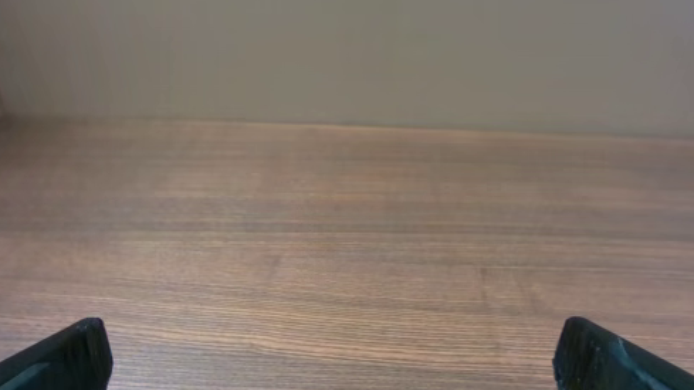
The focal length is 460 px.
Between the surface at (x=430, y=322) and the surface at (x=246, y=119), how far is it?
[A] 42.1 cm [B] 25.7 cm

A

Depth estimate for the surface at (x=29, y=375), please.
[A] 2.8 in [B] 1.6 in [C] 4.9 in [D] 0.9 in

A

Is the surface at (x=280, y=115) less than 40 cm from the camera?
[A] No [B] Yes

A

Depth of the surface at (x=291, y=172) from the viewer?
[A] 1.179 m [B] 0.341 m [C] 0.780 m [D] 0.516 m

D

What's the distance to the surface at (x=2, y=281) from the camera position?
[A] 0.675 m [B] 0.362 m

B

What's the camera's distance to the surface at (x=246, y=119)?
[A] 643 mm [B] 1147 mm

A

